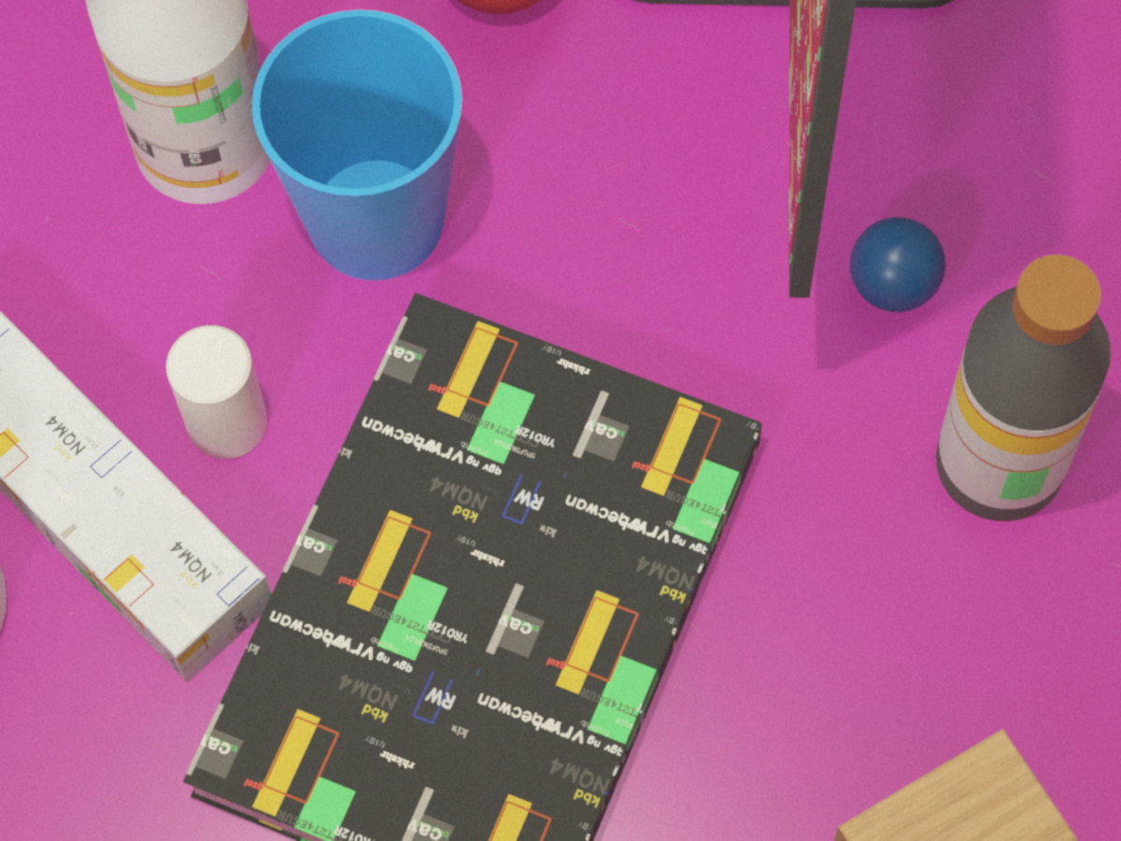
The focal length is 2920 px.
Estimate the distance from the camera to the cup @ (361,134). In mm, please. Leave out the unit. 1236
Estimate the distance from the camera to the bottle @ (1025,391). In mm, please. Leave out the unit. 1079
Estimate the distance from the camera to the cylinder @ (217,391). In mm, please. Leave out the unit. 1150
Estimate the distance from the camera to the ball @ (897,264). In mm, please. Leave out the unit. 1195
